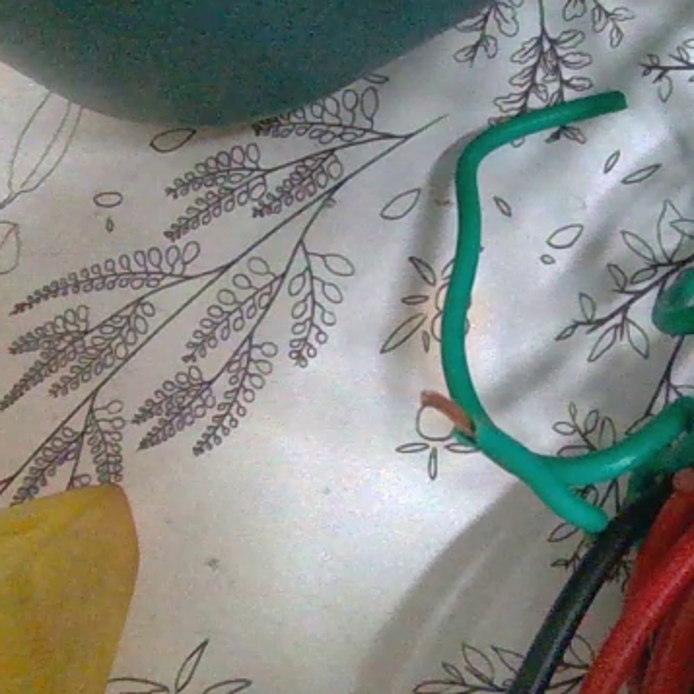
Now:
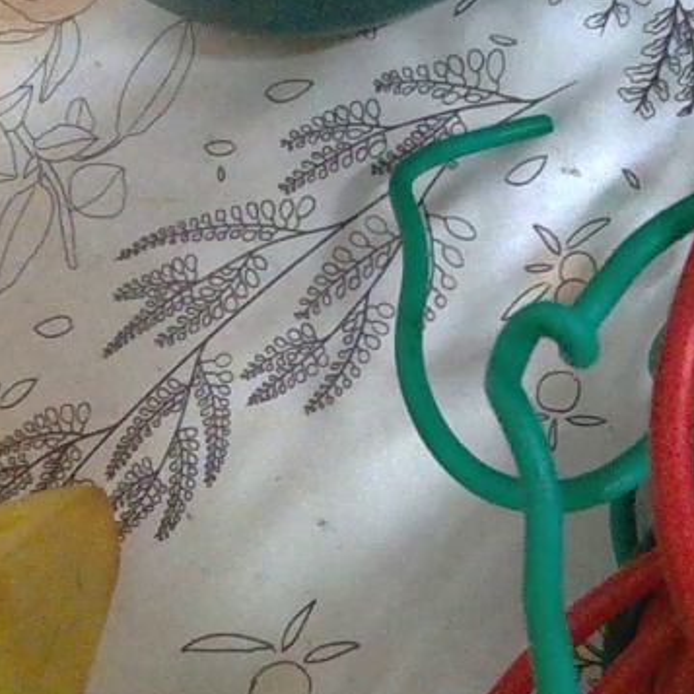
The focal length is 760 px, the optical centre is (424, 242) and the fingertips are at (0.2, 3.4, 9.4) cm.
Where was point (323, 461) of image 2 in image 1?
[212, 501]
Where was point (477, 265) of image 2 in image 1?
[355, 300]
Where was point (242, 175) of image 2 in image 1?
[129, 225]
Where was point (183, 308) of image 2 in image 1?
[76, 357]
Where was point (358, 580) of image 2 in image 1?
[248, 618]
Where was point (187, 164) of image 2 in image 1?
[77, 217]
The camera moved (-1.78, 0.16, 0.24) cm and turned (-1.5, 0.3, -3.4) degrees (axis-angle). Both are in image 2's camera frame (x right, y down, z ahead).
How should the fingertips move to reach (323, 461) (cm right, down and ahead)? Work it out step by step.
Same point in image 1: (212, 501)
Lens distortion: small
Corrected for the turn = (212, 501) rotated by (1.5, -0.3, 3.4) degrees = (195, 466)
Shift in x = 195 - 323 = -128 px
Pixels from centre = 195 - 424 = -229 px
Depth = (focal length * move right - pixels from centre * move ahead) / shift = (760 * (-1.78) - (-229) * 0.24) / (-128) = (-1352.8 - (-54.96)) / (-128) = -1297.84 / (-128) = 10.1 cm
Right of the camera = (x - centre x) * depth / focal length = (323 - 424) * 10.1 / 760 = -1.3 cm
Down from the camera = (y - centre y) * depth / focal length = (461 - 242) * 10.1 / 760 = 2.9 cm
From the fingertips = (right, down, depth) - fingertips = (-1.3, 2.9, 10.1) - (0.2, 3.4, 9.4) = (-1.5, -0.5, 0.7) cm
If I closed now, would that point be between the fingertips? maybe
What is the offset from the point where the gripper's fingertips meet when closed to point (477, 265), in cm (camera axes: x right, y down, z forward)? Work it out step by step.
Same point in image 1: (355, 300)
Lens distortion: small
Corrected for the turn = (355, 300) rotated by (1.5, -0.3, 3.4) degrees = (348, 276)
Shift in x = 348 - 477 = -129 px
Pixels from centre = 348 - 424 = -76 px
Depth = (focal length * move right - pixels from centre * move ahead) / shift = (760 * (-1.78) - (-76) * 0.24) / (-129) = (-1352.8 - (-18.24)) / (-129) = -1334.56 / (-129) = 10.3 cm
Right of the camera = (x - centre x) * depth / focal length = (477 - 424) * 10.3 / 760 = 0.7 cm
Down from the camera = (y - centre y) * depth / focal length = (265 - 242) * 10.3 / 760 = 0.3 cm
From the fingertips = (right, down, depth) - fingertips = (0.7, 0.3, 10.3) - (0.2, 3.4, 9.4) = (0.5, -3.1, 0.9) cm
If I closed now, would that point be between the fingertips? no
